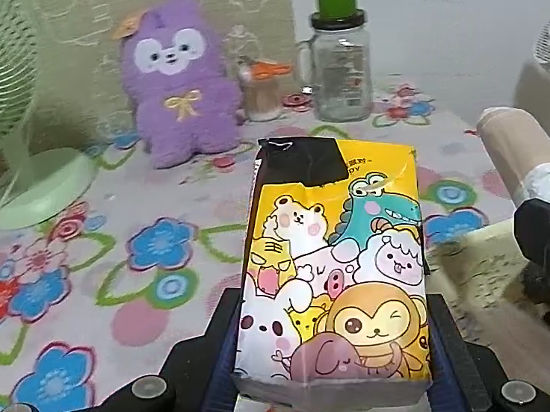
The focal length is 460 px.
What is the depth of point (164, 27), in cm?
55.6
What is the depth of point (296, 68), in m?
0.704
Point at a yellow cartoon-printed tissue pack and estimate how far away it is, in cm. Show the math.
Position in the image: (334, 319)
Endpoints: (244, 268), (423, 283)
Size in the image = √((423 − 244)² + (283 − 268)²) = 180 px
Actual size ≈ 4.4 cm
Distance from the camera = focal length × actual size / size in the image = 460 × 4.4 / 180 = 11.2 cm
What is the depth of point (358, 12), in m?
0.553
